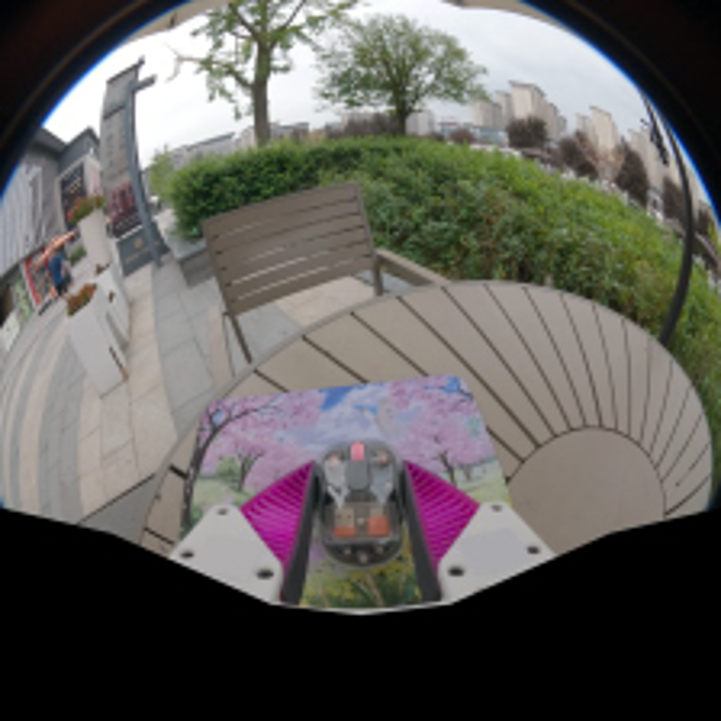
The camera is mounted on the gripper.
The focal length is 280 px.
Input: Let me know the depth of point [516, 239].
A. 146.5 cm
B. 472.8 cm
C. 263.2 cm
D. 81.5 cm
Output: A. 146.5 cm
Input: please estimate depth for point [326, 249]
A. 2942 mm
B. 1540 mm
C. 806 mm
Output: C. 806 mm
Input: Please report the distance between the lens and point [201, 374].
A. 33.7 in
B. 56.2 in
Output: B. 56.2 in
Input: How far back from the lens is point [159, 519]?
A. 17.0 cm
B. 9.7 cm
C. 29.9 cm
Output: A. 17.0 cm
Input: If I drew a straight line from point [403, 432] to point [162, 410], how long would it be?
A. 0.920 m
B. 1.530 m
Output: B. 1.530 m
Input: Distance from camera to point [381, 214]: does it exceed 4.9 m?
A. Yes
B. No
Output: B. No
